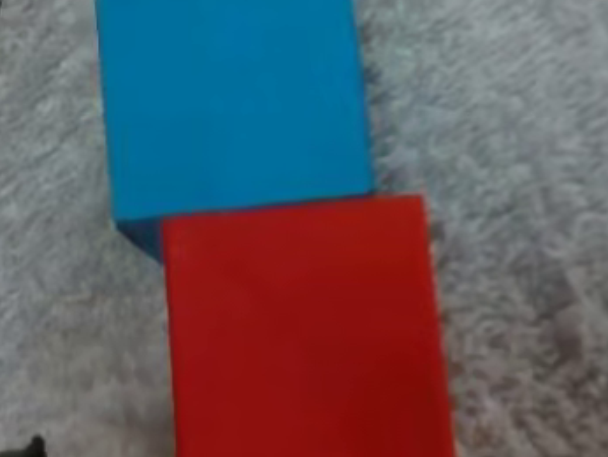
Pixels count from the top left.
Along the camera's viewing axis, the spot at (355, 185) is 15.7 cm out.
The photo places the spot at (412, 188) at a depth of 19.8 cm.
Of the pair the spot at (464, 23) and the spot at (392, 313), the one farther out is the spot at (464, 23).
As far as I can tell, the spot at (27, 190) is 20.0 cm from the camera.
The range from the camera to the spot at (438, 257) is 19.5 cm.
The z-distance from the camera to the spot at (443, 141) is 20.0 cm.
